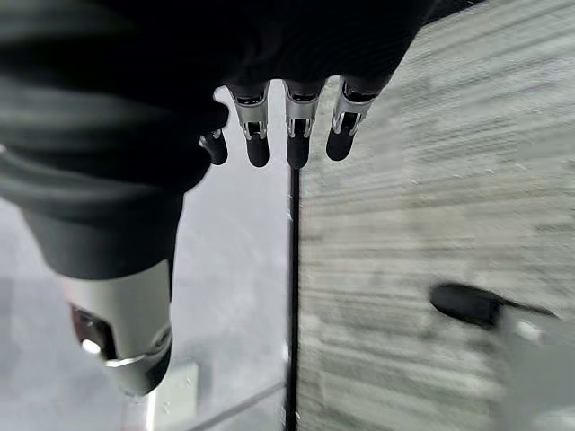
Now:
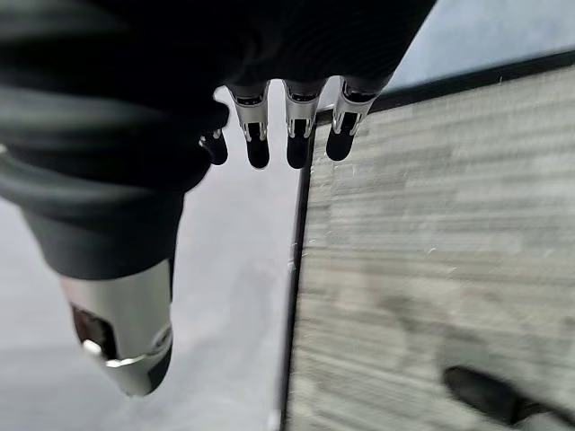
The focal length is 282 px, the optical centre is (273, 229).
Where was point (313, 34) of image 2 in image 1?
on the gripper
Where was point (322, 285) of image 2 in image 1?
[319, 231]
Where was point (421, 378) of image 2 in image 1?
[410, 298]
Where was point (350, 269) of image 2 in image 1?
[341, 212]
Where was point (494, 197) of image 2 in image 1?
[470, 122]
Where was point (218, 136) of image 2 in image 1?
on the gripper
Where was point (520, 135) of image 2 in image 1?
[492, 57]
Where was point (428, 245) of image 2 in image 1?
[410, 178]
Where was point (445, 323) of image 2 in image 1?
[428, 247]
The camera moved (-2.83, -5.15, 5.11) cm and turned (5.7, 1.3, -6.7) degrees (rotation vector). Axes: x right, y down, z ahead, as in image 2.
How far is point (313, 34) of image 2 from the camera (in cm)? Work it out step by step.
Same point in image 1: it moves with the camera, so can't triangulate
Estimated depth: about 6.3 cm
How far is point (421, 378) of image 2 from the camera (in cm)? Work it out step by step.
Same point in image 1: (410, 298)
Lens distortion: small
With the camera's turn undone = (410, 298) rotated by (-5.7, -1.3, 6.7) degrees = (396, 343)
Shift in y = 343 - 378 = -35 px
Pixels from centre = 343 - 229 = 114 px
Depth = (focal length * move down - pixels from centre * move ahead) / shift = (282 * (-5.15) - 114 * 5.11) / (-35) = (-1452.3 - 582.54) / (-35) = -2034.84 / (-35) = 58.1 cm
